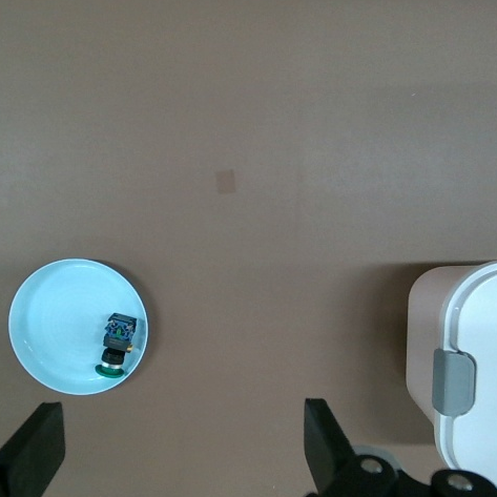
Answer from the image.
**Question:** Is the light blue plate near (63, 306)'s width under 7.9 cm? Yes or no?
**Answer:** No

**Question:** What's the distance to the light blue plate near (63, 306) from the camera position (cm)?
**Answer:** I'd estimate 54.8 cm.

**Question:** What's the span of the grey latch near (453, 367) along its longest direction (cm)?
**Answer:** I make the grey latch near (453, 367) about 6.3 cm.

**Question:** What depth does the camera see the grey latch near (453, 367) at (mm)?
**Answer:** Around 393 mm.

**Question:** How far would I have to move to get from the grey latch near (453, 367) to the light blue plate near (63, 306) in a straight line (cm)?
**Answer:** approx 46.4 cm

